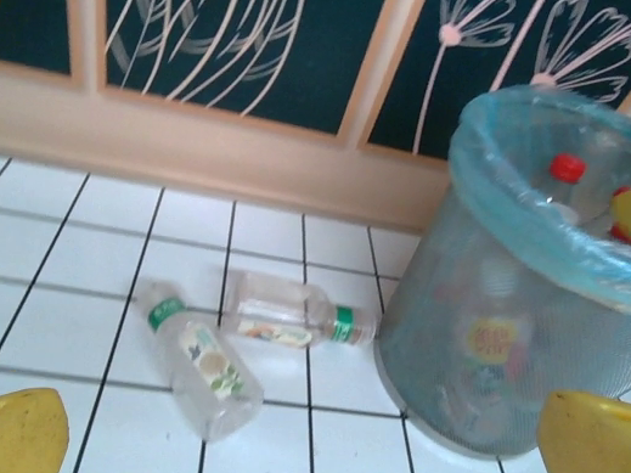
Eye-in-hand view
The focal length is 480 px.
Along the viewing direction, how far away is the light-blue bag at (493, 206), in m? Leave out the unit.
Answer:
0.330
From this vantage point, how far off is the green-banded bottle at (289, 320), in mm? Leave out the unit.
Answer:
494
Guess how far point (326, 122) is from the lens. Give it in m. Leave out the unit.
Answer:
0.648
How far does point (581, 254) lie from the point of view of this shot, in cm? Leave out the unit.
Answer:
29.8
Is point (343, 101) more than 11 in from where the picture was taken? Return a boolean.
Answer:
true
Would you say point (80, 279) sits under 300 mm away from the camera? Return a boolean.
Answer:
false
